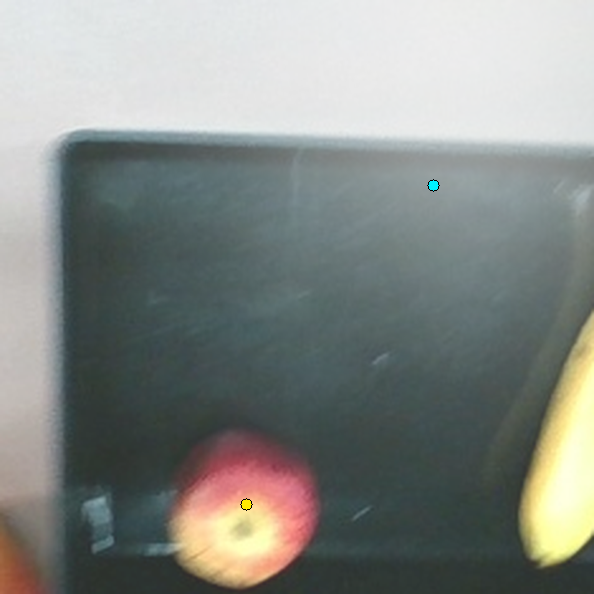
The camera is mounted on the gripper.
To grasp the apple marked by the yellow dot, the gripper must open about 6.9 centimetres.
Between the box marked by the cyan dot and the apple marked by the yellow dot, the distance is 17.8 centimetres.
